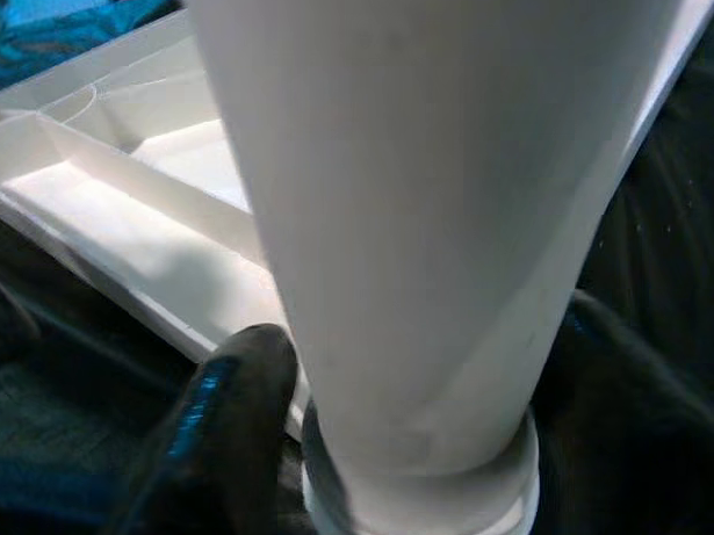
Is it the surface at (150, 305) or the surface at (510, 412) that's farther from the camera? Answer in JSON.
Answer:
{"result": "surface at (150, 305)"}
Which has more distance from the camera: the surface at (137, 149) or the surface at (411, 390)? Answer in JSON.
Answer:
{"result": "surface at (137, 149)"}
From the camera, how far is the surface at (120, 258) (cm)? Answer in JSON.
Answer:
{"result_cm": 20.0}
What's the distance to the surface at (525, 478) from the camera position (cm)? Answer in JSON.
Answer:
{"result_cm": 7.3}
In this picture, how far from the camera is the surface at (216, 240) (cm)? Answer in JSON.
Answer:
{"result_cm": 20.2}
